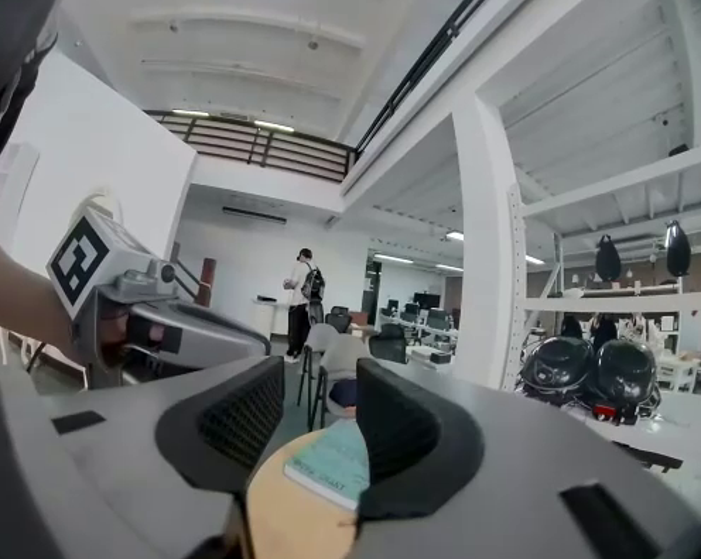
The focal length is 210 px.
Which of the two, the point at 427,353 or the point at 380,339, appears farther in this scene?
the point at 427,353

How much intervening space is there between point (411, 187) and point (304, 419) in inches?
116.17

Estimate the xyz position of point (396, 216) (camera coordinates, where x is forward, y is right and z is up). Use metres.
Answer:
(3.667, 0.826, 1.093)

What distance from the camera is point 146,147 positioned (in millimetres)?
1055

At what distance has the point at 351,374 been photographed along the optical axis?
5.181 ft

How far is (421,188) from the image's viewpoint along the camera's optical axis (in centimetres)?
272.6

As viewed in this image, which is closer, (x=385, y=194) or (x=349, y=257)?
(x=385, y=194)

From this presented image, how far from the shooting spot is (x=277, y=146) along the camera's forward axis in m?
2.987

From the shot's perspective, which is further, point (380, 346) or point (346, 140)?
point (346, 140)

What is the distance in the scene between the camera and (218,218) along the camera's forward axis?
3.578 m

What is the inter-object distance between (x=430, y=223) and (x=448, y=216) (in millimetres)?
472

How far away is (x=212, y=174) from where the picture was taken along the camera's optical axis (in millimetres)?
2561

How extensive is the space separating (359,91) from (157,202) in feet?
13.827

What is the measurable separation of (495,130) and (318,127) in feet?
20.316

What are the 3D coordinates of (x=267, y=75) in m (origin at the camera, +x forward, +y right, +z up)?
(3.584, -1.840, 4.952)

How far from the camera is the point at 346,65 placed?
3467 mm

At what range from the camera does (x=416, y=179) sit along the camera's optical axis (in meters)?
2.541
